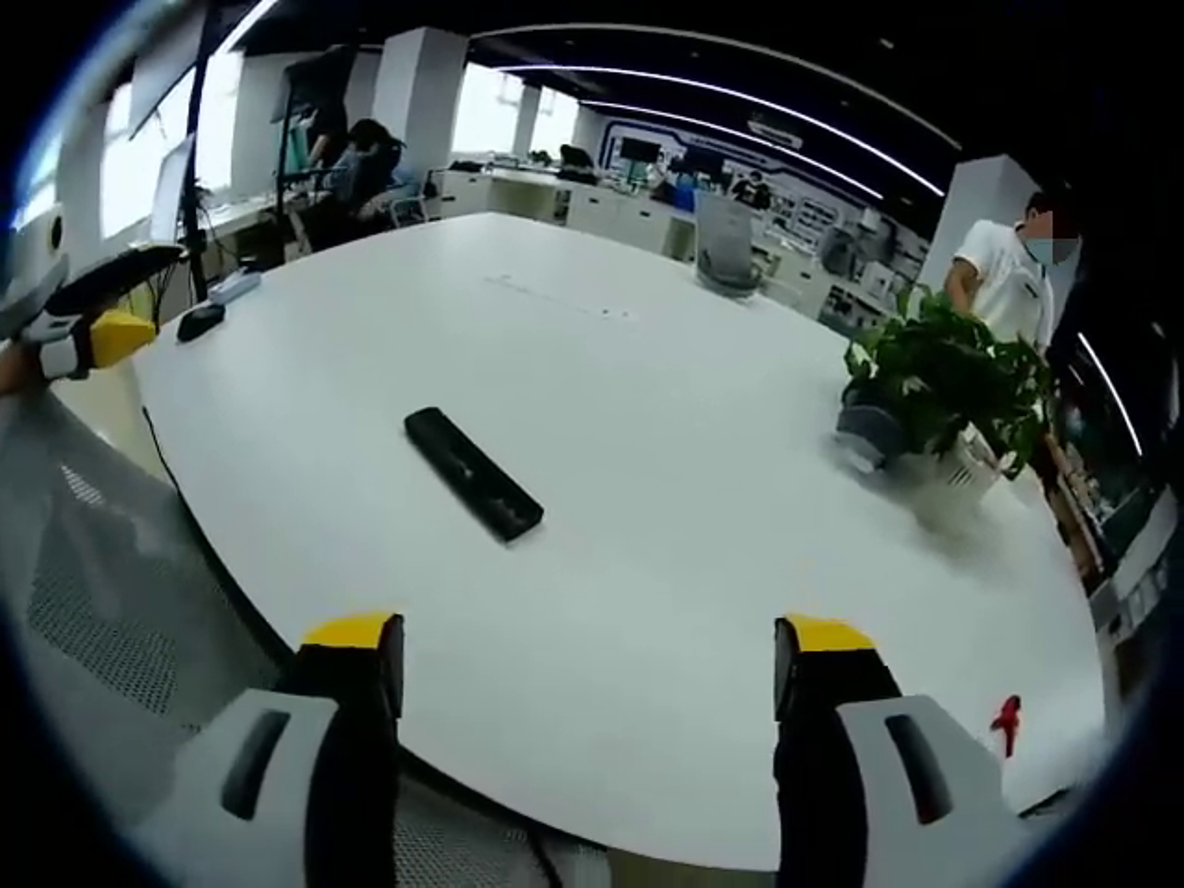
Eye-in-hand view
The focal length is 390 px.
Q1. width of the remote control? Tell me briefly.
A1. About 1.6 in.

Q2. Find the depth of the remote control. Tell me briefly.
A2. 11.6 in, roughly.

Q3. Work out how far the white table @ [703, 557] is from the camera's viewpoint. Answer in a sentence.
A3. That's 11.6 in.

